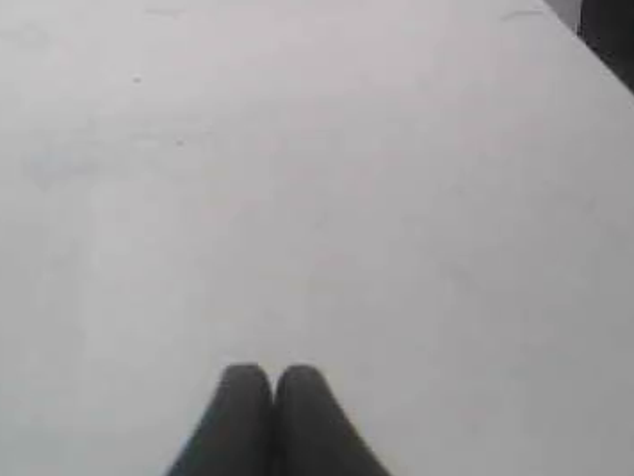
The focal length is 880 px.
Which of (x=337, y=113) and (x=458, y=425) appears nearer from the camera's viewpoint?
(x=458, y=425)

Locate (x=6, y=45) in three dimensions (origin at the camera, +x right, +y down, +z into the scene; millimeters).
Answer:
(-214, -132, 588)

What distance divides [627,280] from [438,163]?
0.12 metres

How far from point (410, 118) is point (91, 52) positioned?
22.3 centimetres

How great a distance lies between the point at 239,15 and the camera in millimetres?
637

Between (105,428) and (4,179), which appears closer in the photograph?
(105,428)

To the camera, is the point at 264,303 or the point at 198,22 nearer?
the point at 264,303

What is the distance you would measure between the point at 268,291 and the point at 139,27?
297mm

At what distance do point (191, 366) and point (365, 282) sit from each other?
0.09 meters

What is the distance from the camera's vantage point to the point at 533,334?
0.39 m

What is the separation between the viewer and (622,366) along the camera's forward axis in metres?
0.37

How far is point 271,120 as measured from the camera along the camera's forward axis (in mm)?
520

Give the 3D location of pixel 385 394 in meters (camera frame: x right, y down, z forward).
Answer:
(0.027, 0.062, 0.355)

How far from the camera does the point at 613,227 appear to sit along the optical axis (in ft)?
1.46

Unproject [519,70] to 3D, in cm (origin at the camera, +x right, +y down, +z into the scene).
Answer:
(13.0, -10.9, 57.6)

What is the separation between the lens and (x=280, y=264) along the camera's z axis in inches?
16.39

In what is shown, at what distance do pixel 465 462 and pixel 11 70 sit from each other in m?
0.39

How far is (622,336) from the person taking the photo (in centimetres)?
38.7

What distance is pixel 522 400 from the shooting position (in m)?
0.36

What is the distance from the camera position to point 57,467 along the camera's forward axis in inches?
12.62

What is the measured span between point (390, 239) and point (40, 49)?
300 millimetres
